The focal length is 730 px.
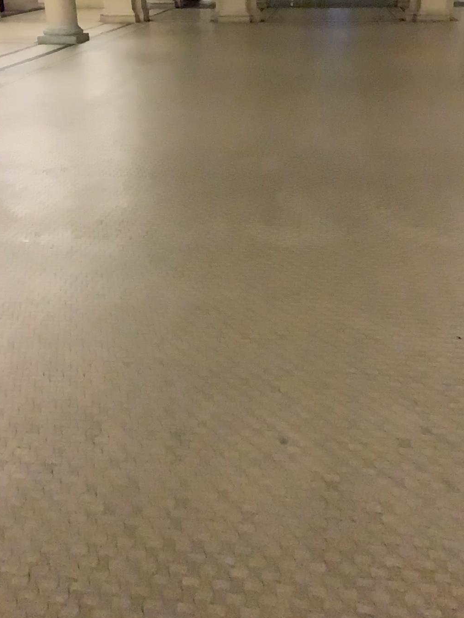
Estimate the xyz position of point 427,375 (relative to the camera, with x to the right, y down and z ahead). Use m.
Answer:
(0.72, 0.25, 2.72)

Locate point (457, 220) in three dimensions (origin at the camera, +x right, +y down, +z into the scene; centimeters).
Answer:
(131, -51, 419)

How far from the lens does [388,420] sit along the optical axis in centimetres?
247

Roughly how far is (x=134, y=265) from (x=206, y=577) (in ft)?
6.82

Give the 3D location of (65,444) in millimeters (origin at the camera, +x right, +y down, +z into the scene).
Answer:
(-537, 435, 2391)

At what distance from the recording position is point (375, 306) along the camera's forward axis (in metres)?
3.23

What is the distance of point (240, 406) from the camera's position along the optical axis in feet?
8.43

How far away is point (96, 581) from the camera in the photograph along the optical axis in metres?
1.88

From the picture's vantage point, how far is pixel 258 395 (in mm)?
2624

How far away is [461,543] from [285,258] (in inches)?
79.2

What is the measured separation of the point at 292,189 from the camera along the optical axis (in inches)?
186

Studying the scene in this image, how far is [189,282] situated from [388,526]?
1763mm

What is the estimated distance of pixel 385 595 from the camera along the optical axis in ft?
5.96

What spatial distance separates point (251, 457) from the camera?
90.9 inches

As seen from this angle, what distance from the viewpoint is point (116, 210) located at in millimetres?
4442

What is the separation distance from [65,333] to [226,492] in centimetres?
121
